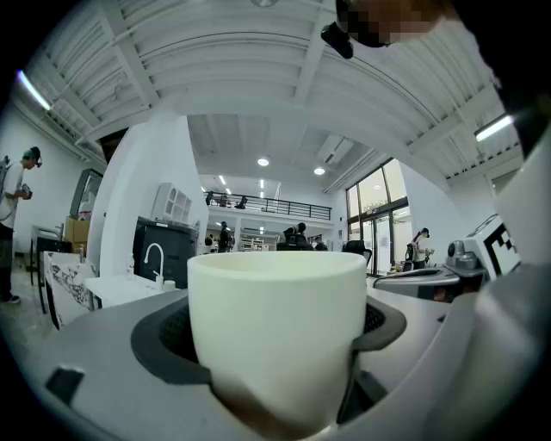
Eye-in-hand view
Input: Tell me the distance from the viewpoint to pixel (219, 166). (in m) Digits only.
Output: 6.586
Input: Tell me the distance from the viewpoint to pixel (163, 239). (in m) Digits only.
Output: 1.055
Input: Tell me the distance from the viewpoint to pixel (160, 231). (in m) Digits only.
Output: 1.055
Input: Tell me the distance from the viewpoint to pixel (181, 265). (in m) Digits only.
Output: 1.112
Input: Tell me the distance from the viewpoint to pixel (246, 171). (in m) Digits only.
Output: 6.864
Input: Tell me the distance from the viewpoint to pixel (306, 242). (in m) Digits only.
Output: 1.682
